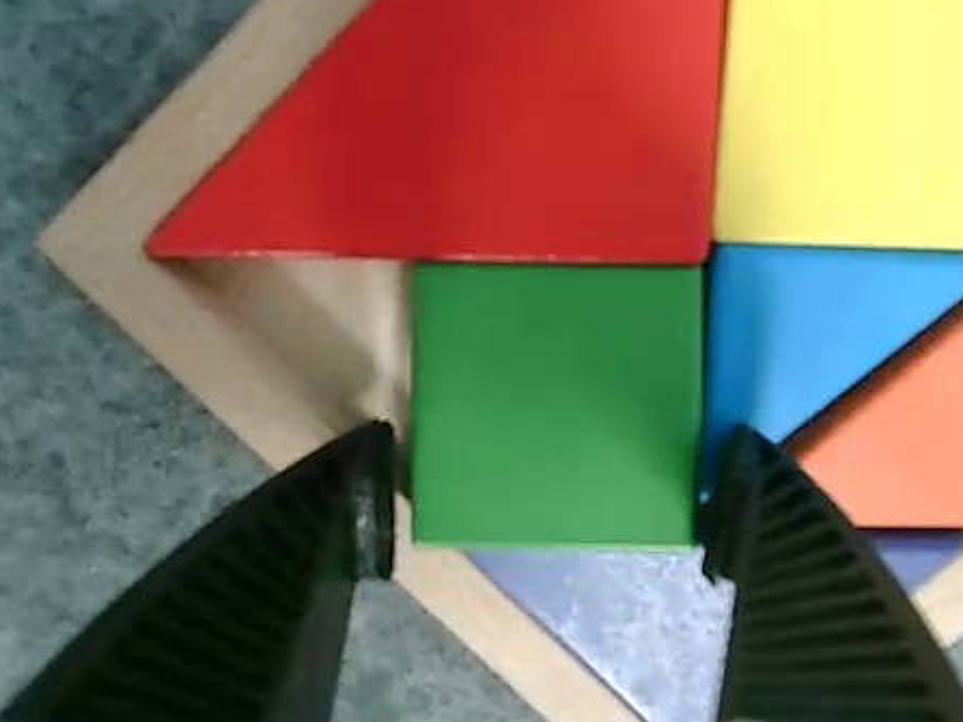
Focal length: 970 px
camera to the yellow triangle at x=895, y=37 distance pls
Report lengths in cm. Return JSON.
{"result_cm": 11.1}

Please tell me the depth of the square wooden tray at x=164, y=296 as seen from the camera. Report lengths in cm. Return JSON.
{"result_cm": 12.3}

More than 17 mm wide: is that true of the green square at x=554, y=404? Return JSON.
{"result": true}

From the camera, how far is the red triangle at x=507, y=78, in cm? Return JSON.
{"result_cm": 11.3}

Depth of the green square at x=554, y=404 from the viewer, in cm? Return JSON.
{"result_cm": 12.1}

